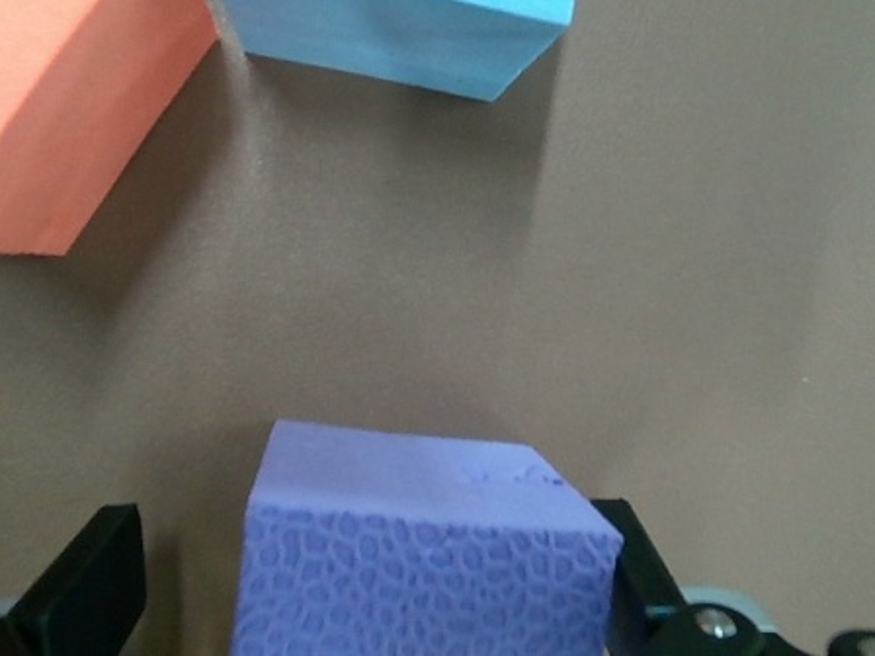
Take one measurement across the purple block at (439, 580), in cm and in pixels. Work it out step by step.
True size ≈ 5.9 cm
Opposite edges: (244, 561), (609, 597)
Size in pixels = √((609 - 244)² + (597 - 561)²) = 367 px
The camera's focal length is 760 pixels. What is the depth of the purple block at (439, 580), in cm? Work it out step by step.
Distance = focal length · true size / size in pixels = 760 · 5.9 / 367 = 12.2 cm
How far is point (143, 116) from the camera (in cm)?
15.9
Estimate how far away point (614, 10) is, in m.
0.180
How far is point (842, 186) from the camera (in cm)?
18.6
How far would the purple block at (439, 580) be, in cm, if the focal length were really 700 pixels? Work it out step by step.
Distance = focal length · true size / size in pixels = 700 · 5.9 / 367 = 11.3 cm
